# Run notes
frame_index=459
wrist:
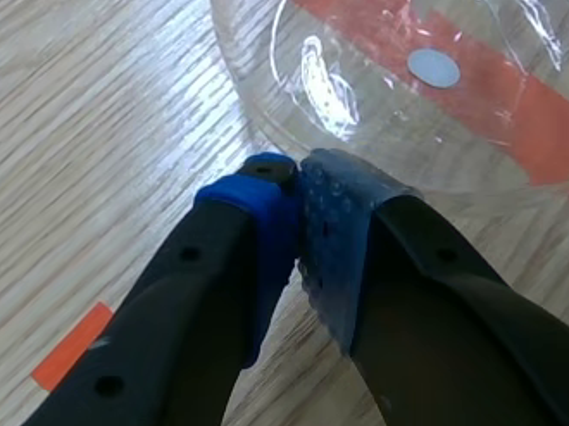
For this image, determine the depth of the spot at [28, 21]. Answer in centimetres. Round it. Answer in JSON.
{"result_cm": 17}
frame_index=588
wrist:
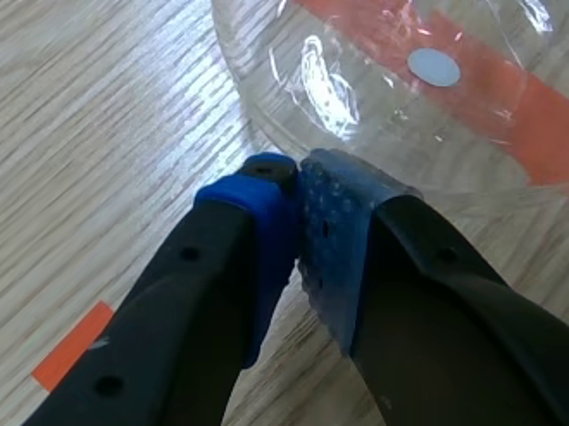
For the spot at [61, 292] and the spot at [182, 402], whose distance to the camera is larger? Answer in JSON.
{"result": "spot at [61, 292]"}
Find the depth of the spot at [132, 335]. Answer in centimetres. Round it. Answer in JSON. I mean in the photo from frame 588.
{"result_cm": 7}
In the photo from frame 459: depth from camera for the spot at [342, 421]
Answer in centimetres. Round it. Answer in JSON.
{"result_cm": 13}
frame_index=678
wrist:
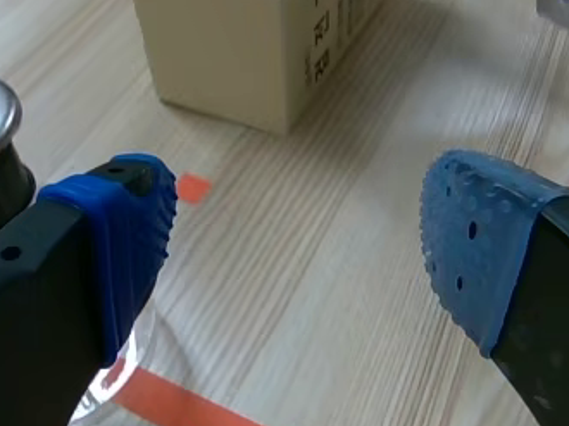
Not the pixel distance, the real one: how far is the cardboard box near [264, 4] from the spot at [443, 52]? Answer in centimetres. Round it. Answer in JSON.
{"result_cm": 16}
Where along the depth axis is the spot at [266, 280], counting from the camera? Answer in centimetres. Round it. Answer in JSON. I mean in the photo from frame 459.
{"result_cm": 11}
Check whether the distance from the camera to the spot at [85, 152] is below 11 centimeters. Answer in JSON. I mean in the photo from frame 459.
{"result": false}
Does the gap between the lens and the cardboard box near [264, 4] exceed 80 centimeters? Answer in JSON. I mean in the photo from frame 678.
{"result": false}
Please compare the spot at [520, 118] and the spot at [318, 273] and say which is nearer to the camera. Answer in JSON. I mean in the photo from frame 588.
{"result": "spot at [318, 273]"}
